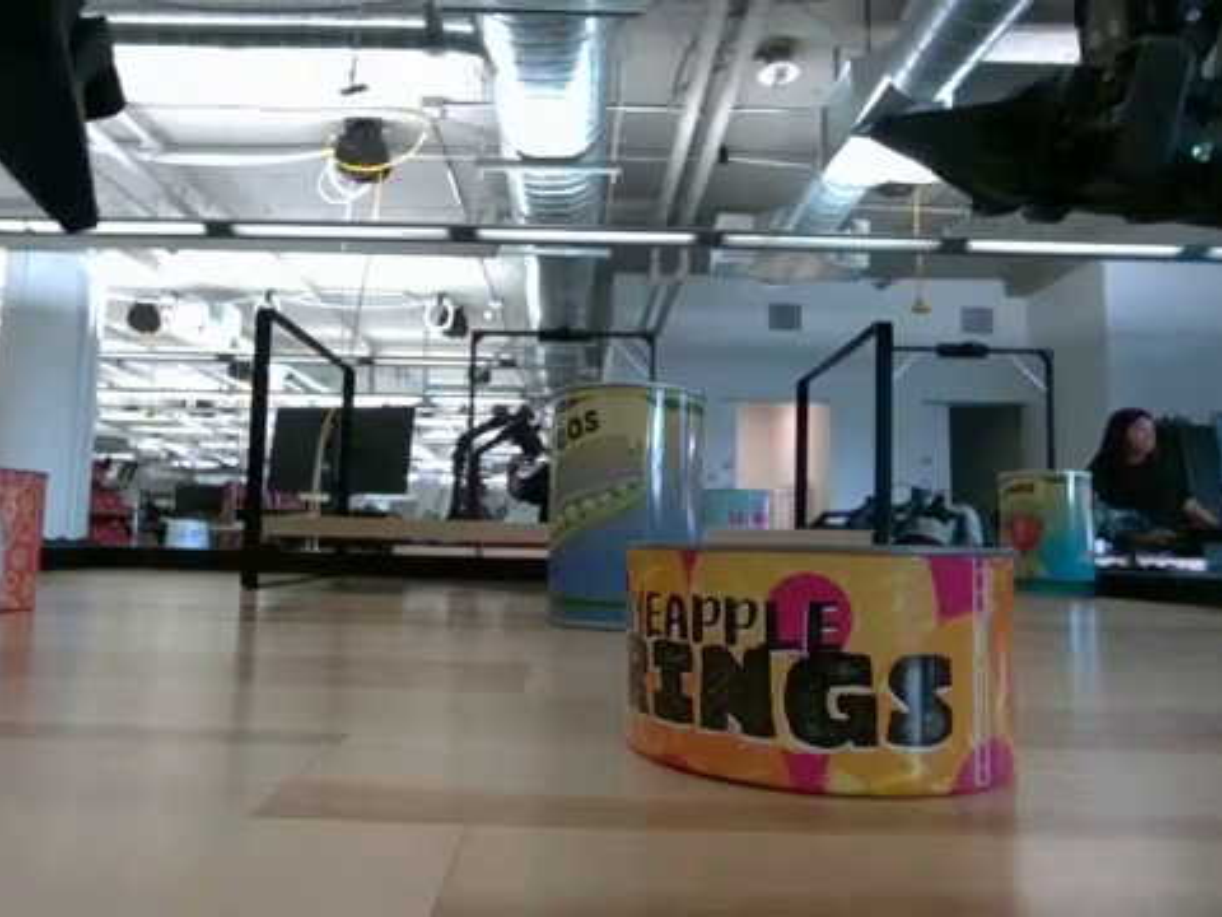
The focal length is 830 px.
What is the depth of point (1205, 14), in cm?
35.1
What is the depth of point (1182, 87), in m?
0.316
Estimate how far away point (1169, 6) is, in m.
0.353
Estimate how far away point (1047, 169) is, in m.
0.381
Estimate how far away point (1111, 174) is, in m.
0.326
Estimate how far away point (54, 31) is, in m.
0.243
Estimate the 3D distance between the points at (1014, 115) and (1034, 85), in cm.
1.5
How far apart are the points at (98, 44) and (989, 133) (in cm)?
38.2
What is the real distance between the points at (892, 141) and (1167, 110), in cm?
12.0
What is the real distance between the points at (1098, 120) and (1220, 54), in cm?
12.6
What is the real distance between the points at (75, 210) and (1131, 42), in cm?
38.4
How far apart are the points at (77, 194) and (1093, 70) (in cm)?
45.5
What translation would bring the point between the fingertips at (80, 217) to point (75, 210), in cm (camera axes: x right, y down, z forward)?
0.2, -0.1, -0.6
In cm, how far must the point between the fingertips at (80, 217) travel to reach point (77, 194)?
0.9
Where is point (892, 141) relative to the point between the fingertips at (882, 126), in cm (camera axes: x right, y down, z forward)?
0.3, 1.0, -0.5
